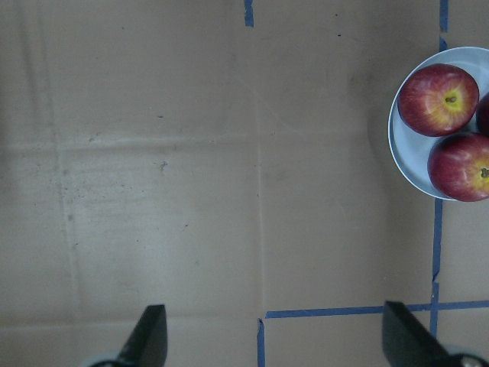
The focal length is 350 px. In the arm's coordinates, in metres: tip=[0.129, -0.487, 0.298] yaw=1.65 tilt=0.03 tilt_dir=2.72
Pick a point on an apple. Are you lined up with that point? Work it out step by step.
Apple: pixel (438, 97)
Spot straight below the gripper: (253, 211)
Offset right in the image ≈ 0.194 m
Offset up in the image ≈ 0.127 m
Image right, in the arm's axes = (cos(yaw), sin(yaw)) = (cos(1.65), sin(1.65)) = (-0.079, 0.997)
Image up, in the arm's axes = (-sin(yaw), cos(yaw)) = (-0.997, -0.079)
Move = offset right * image right + offset up * image up = 0.194 * (-0.079, 0.997) + 0.127 * (-0.997, -0.079) = (-0.142, 0.183) m
New position = tip + move = (0.129, -0.487) + (-0.142, 0.183) = (-0.013, -0.304) m
Length of the move = sqrt((-0.142)^2 + 0.183^2) = 0.232 m
Lined up (within 0.02 m)? 0.232 >= 0.02, so no
